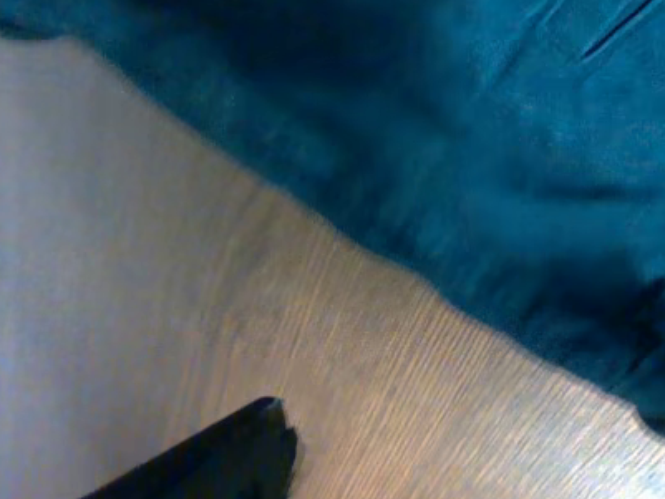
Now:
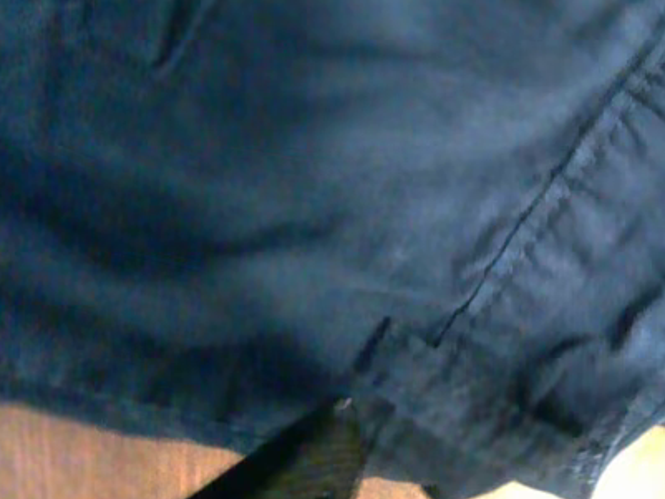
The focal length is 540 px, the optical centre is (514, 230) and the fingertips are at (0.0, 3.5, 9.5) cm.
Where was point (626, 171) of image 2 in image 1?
out of view
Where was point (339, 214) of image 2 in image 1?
[652, 194]
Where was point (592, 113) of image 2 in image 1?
out of view
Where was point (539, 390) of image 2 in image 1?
out of view
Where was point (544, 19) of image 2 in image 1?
out of view
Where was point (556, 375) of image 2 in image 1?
out of view
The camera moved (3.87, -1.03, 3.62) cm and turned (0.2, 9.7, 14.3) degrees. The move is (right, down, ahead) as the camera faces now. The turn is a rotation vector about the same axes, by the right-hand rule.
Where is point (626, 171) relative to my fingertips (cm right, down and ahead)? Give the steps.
Match in image 1: out of view, so can't triangulate
Depth by eye ≈ 8.8 cm
Right of the camera = (x - centre x) · depth / focal length = (626 - 514) · 8.8 / 540 = 1.8 cm
Down from the camera = (y - centre y) · depth / focal length = (171 - 230) · 8.8 / 540 = -1.0 cm
From the fingertips = (right, down, depth) - fingertips = (1.8, -1.0, 8.8) - (0.0, 3.5, 9.5) = (1.8, -4.5, -0.7) cm
Would closing now pinch that exact spot? no
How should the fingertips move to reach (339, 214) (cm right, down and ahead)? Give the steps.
Match in image 1: (652, 194)
Lens distortion: small
Without the rotation = (652, 194) rotated by (-0.2, -9.7, -14.3) degrees = (546, 176)
Shift in x = 546 - 339 = 207 px
Pixels from centre = 546 - 514 = 32 px
Depth = (focal length · move right - pixels from centre · move ahead) / shift = (540 · 3.87 - 32 · 3.62) / 207 = (2089.8 - 115.84) / 207 = 1973.96 / 207 = 9.5 cm
Right of the camera = (x - centre x) · depth / focal length = (339 - 514) · 9.5 / 540 = -3.1 cm
Down from the camera = (y - centre y) · depth / focal length = (214 - 230) · 9.5 / 540 = -0.3 cm
From the fingertips = (right, down, depth) - fingertips = (-3.1, -0.3, 9.5) - (0.0, 3.5, 9.5) = (-3.1, -3.8, 0.0) cm
Would closing now pinch that exact spot? no
